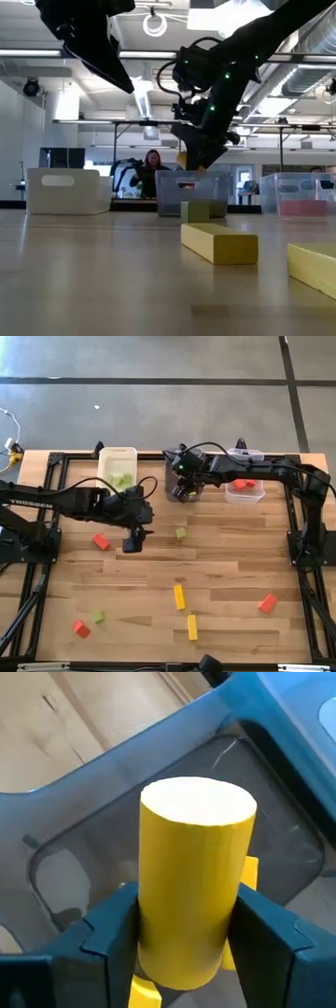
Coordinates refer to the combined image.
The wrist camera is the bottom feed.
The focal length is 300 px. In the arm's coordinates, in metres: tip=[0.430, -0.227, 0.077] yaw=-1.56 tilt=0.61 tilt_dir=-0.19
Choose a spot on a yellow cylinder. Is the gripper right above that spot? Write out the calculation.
Yellow cylinder: at (194, 882)
Going straight down, the gripper lands at: (183, 892)
Offset right in the image ≈ -0.005 m (measured parallel to the ground, though from here the point appears right of the landing spot)
Offset up in the image ≈ 0.000 m
Image right, in the arm's axes = (cos(yaw), sin(yaw)) = (cos(-1.56), sin(-1.56)) = (0.011, -1.000)
Image up, in the arm's axes = (-sin(yaw), cos(yaw)) = (1.000, 0.011)
Move = offset right × image right + offset up × image up = -0.005 × (0.011, -1.000) + 0.000 × (1.000, 0.011) = (0.000, 0.005) m
Target = tip + move = (0.430, -0.227) + (0.000, 0.005) = (0.430, -0.222) m
Length of the move = √(0.000² + 0.005²) = 0.005 m
Lined up (within 0.02 m)? 0.005 < 0.02, so yes
